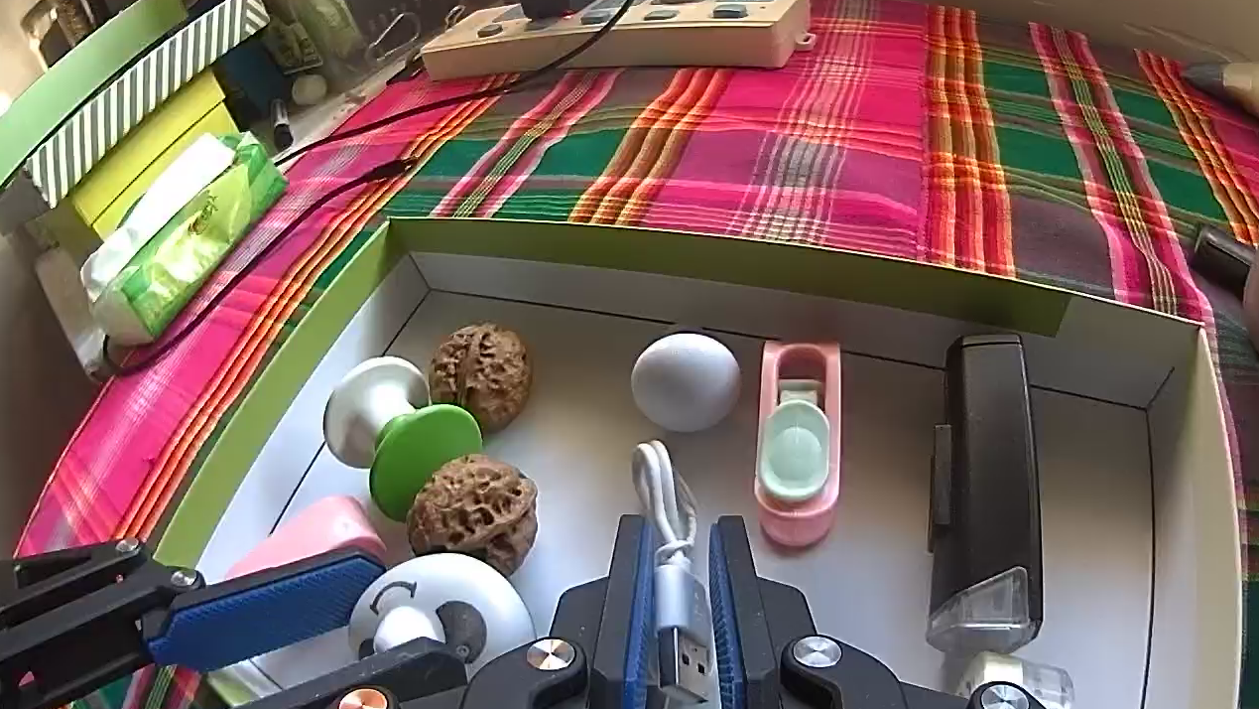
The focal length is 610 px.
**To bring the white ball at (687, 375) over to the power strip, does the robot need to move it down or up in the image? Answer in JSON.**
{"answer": "up"}

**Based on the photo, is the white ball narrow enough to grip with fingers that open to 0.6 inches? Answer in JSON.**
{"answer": false}

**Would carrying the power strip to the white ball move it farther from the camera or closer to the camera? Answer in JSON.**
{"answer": "closer"}

